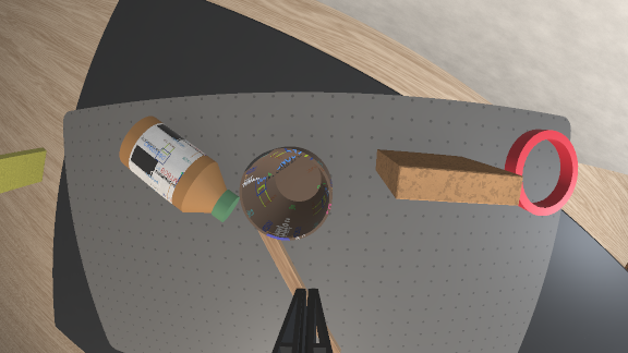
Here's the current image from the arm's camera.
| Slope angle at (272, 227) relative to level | 88° |
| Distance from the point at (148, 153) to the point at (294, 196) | 0.15 meters |
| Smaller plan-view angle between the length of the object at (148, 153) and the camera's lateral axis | 34° |
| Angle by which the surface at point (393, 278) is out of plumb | 90° |
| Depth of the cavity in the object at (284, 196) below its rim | 0.07 meters |
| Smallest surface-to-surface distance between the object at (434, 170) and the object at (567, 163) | 0.05 meters |
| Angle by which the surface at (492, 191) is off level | 0° |
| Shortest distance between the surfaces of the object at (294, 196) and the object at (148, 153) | 0.02 meters |
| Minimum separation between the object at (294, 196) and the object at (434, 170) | 0.04 meters |
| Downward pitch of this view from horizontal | 79° |
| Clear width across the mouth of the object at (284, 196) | 0.07 meters |
